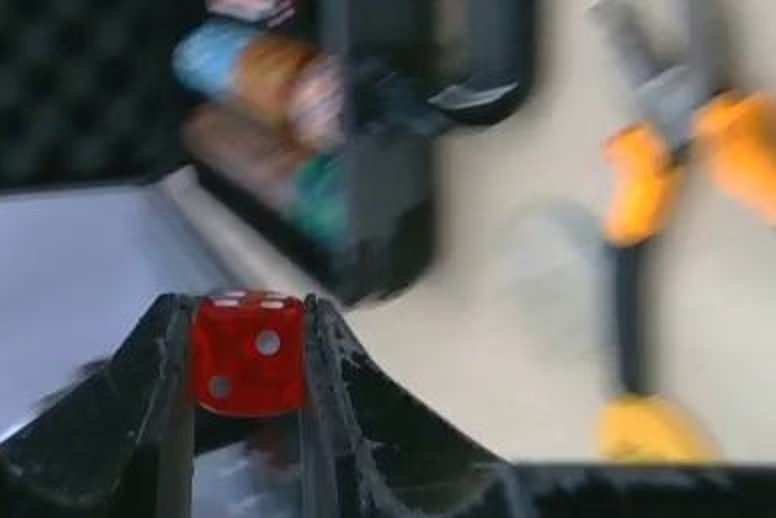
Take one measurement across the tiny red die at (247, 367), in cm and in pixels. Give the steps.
Real size: about 1.9 cm
Edges: (247, 293), (247, 417)
Size in pixels = 417 - 293 = 124 px
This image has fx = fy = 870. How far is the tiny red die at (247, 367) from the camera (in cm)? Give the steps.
Depth = focal length * real size / size in pixels = 870 * 1.9 / 124 = 13.3 cm
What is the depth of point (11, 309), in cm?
86.1
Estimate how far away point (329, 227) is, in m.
0.39
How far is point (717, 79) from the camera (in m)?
0.23
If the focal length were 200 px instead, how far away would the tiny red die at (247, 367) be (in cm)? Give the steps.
Depth = focal length * real size / size in pixels = 200 * 1.9 / 124 = 3.1 cm
